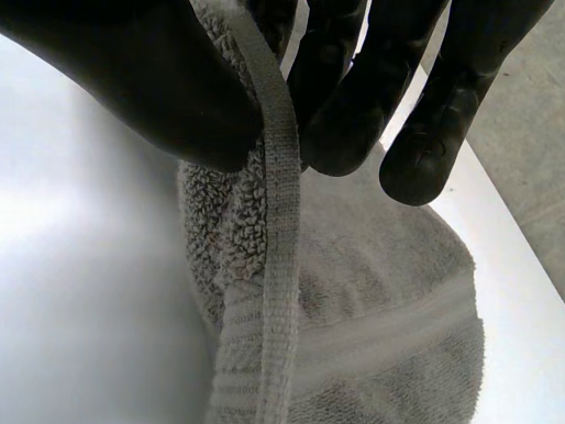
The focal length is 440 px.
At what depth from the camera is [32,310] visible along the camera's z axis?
0.187 meters

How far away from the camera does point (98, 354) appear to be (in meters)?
0.192

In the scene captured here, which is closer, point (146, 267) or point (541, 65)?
point (146, 267)

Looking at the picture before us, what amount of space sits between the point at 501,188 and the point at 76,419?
0.647 m

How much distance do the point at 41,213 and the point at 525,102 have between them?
664 millimetres

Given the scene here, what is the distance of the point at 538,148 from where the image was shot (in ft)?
2.036

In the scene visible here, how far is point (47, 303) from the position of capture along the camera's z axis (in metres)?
0.191

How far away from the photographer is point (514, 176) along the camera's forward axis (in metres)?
0.643

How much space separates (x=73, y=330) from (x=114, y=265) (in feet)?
0.123

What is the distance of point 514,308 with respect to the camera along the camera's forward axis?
0.493 meters

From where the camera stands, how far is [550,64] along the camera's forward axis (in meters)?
0.617

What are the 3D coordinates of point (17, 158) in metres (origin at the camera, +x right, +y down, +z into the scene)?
(-0.134, -0.027, 0.215)

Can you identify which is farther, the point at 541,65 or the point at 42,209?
the point at 541,65

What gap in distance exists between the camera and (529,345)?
465 millimetres

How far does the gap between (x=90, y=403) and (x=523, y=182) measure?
2.096 feet

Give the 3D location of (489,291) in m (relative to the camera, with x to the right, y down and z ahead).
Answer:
(0.229, 0.088, 0.480)

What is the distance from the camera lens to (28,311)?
186mm

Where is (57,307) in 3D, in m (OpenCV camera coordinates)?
(-0.101, 0.043, 0.192)

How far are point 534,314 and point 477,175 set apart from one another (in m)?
0.224

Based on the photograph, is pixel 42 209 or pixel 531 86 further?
pixel 531 86

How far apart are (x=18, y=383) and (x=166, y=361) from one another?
62mm
